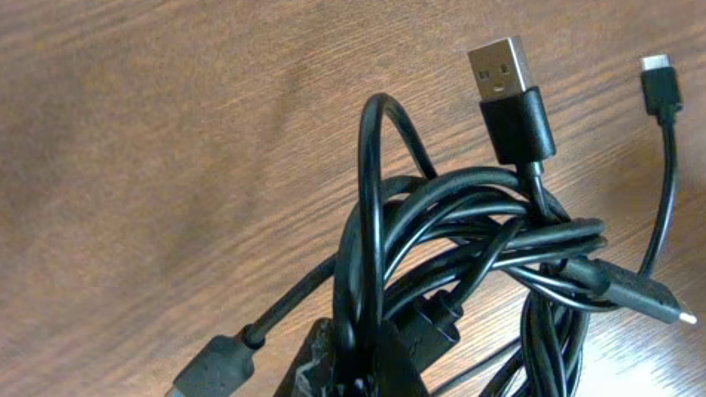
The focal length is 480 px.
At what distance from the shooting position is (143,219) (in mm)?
259

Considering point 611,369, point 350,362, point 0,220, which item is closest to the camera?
point 350,362

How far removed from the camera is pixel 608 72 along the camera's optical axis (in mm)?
299

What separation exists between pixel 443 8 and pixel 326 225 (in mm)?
151

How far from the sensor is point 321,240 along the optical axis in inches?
10.60

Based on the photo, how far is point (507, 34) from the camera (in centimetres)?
29.3

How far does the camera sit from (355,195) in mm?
274

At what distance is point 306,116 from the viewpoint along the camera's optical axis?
0.274m

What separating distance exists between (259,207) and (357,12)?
5.07 inches

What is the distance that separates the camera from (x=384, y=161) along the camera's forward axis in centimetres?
27.7

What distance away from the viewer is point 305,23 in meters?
0.279

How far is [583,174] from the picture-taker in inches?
11.45

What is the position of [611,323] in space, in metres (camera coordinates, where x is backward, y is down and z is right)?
(-0.285, 0.074, 0.154)

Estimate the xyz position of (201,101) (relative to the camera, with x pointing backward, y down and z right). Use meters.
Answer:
(-0.268, -0.054, -0.084)

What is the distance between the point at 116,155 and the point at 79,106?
34mm

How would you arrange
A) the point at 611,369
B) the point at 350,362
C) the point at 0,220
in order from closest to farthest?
the point at 350,362
the point at 0,220
the point at 611,369

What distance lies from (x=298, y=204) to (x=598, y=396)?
8.09 inches

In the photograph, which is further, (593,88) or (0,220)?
(593,88)

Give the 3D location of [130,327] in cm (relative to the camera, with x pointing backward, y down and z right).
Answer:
(-25.4, 6.6, -11.5)

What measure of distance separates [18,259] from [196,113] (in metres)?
0.116

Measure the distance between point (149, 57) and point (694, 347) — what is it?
363 millimetres

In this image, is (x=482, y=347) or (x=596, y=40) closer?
(x=482, y=347)

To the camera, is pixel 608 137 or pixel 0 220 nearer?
pixel 0 220
